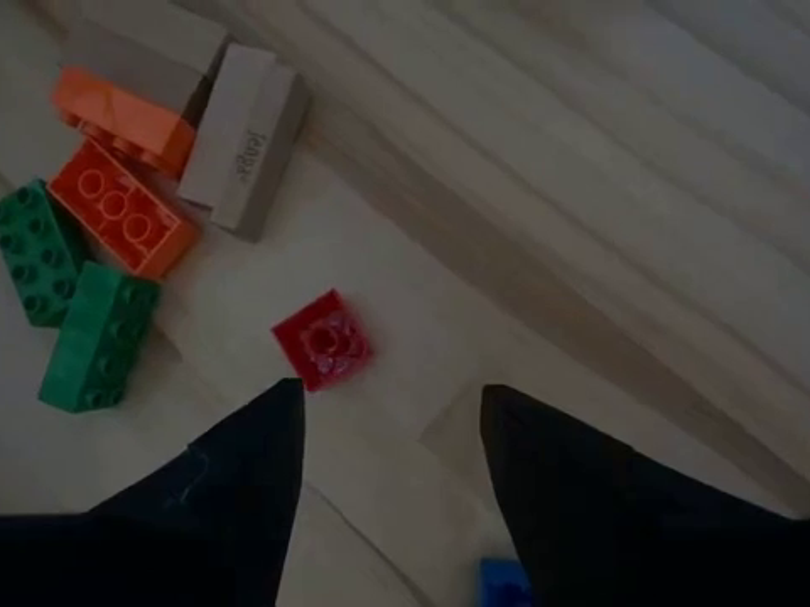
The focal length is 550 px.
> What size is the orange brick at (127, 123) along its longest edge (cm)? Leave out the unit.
6.7
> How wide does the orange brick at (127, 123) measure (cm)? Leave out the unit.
2.5
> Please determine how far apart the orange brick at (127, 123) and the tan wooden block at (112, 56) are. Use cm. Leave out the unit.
5.0
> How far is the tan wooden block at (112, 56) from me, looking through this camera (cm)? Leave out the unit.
26.2
